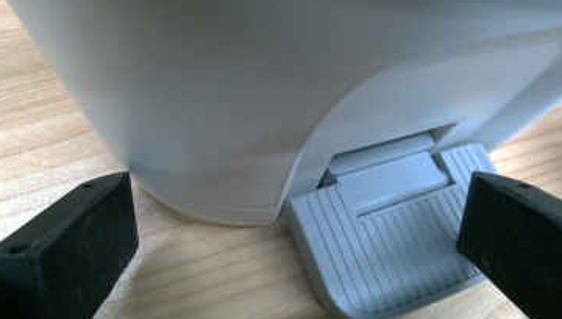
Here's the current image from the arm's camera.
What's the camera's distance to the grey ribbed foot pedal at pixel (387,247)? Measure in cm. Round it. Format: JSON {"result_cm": 9}
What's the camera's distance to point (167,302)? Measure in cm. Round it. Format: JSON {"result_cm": 9}
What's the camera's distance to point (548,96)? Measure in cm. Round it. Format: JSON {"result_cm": 9}
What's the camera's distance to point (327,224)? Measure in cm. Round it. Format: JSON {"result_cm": 9}
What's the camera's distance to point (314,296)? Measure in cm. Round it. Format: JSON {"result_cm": 10}
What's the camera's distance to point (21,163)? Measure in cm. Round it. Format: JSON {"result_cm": 11}
